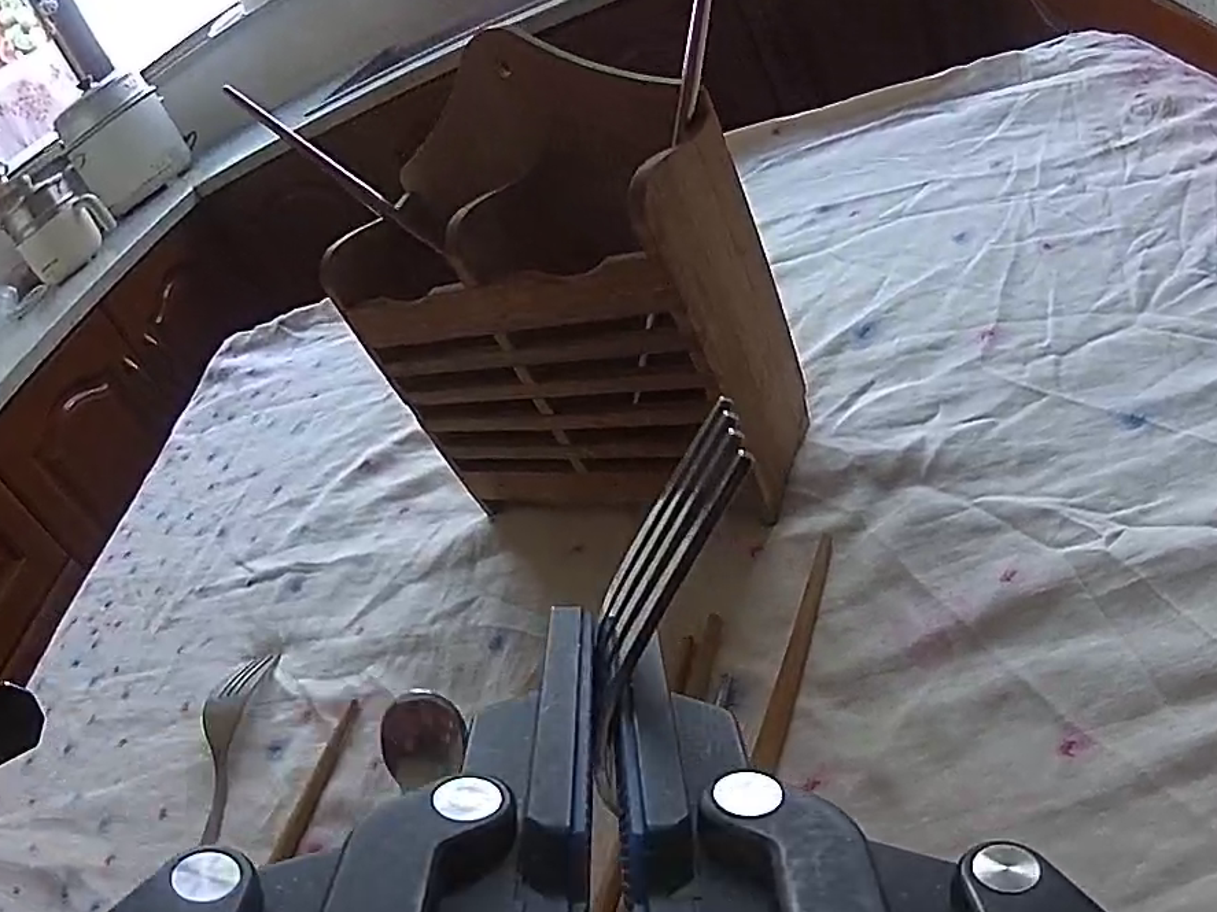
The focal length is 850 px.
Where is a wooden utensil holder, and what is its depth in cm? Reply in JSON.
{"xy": [553, 390], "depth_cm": 30.2}
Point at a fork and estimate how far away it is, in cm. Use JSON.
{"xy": [225, 712], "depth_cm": 32.7}
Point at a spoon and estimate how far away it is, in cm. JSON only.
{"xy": [423, 730], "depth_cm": 26.2}
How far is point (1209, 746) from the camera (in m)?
0.17
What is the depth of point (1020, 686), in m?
0.21
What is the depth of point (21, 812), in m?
0.34
